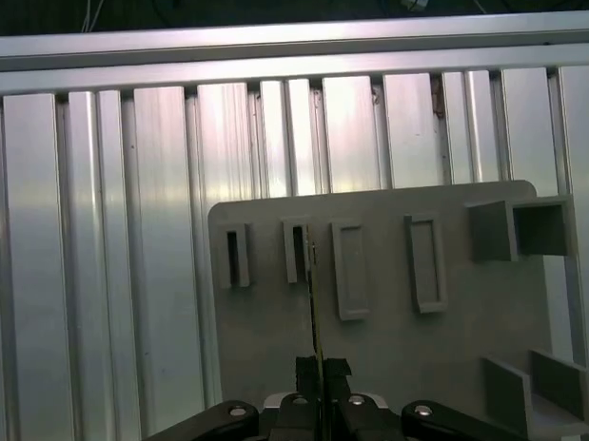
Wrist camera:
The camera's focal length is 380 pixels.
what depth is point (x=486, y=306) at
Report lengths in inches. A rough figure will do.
9 inches

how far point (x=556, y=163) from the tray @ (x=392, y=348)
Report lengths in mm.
164 millimeters

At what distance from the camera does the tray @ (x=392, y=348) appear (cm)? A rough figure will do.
23 centimeters

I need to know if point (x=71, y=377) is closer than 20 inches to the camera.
yes

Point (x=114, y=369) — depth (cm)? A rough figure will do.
23 centimeters

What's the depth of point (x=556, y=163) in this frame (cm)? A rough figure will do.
25 centimeters

